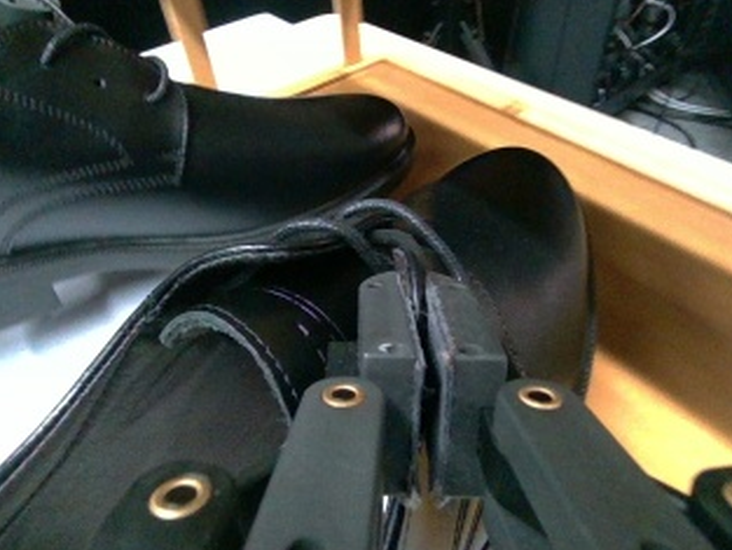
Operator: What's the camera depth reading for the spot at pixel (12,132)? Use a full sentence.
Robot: The distance from the camera to the spot at pixel (12,132) comes out to 17.5 cm.
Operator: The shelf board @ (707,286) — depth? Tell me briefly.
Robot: The scene depth at the shelf board @ (707,286) is 25.5 cm.
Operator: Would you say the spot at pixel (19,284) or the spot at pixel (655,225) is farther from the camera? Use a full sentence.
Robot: Given the spot at pixel (19,284) and the spot at pixel (655,225), the farther one from the lens is the spot at pixel (655,225).
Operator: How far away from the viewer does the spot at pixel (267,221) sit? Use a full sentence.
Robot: The estimated depth of the spot at pixel (267,221) from the camera is 23.1 cm.
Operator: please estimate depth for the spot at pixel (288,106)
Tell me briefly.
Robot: The spot at pixel (288,106) sits 25.2 cm from the camera.
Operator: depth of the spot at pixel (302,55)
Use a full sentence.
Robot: The range from the camera to the spot at pixel (302,55) is 48.6 cm.
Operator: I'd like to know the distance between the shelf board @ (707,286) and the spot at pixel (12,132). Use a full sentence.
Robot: The vector from the shelf board @ (707,286) to the spot at pixel (12,132) has a length of 31.0 cm.
